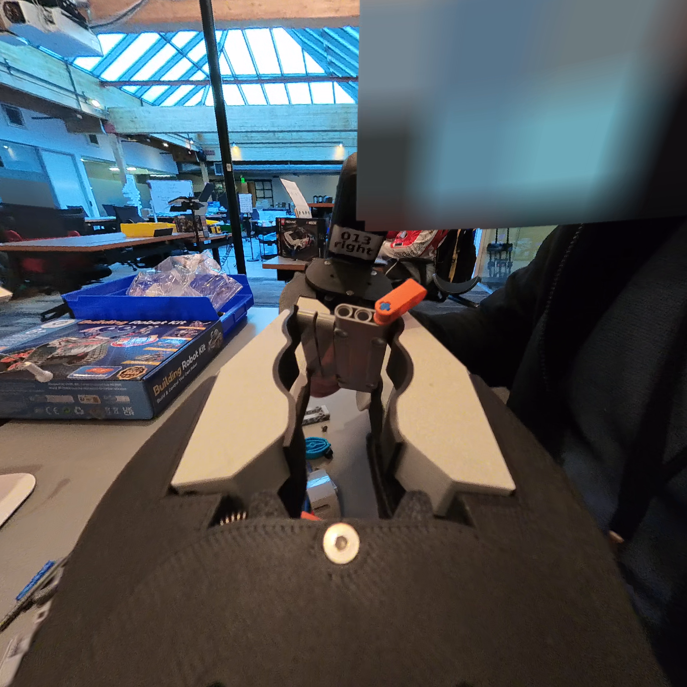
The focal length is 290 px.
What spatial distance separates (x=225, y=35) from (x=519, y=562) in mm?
7408

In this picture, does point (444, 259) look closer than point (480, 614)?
No

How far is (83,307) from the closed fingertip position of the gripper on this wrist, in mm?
631

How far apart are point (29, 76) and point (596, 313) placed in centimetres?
806.4

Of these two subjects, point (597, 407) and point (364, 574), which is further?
point (597, 407)

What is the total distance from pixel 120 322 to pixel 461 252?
2073 millimetres

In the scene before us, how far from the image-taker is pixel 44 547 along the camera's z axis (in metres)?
0.231

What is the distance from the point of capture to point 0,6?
108.06 inches

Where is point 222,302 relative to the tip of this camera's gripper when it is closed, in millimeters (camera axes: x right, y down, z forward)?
(-273, -76, 496)

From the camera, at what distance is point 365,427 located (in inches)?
14.22

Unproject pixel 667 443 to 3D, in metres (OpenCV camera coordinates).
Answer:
(0.190, 0.059, 0.169)

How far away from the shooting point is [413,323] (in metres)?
0.117

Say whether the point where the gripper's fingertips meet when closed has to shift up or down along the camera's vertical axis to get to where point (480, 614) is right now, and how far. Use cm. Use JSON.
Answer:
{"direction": "down", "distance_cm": 5.5}

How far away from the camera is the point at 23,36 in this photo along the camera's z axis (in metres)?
2.951

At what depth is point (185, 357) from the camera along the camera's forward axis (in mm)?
433

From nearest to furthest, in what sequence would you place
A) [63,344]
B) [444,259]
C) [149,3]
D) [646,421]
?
[646,421], [63,344], [444,259], [149,3]

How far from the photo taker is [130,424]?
14.31 inches

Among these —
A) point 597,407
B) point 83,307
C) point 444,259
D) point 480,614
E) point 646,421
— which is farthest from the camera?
point 444,259

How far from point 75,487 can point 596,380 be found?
0.471 metres

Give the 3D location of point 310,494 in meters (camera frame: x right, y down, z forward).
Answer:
(-0.030, 0.134, 0.257)

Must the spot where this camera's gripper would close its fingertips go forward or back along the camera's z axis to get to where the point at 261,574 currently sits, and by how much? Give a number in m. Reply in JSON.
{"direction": "back", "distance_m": 0.106}

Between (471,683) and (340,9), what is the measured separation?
4792mm

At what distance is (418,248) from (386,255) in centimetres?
24.8

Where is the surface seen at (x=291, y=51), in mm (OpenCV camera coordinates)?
(-909, -5061, 4999)

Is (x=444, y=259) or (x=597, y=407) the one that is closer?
(x=597, y=407)

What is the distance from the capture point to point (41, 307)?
305.9 centimetres

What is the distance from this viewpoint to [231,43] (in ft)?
16.395
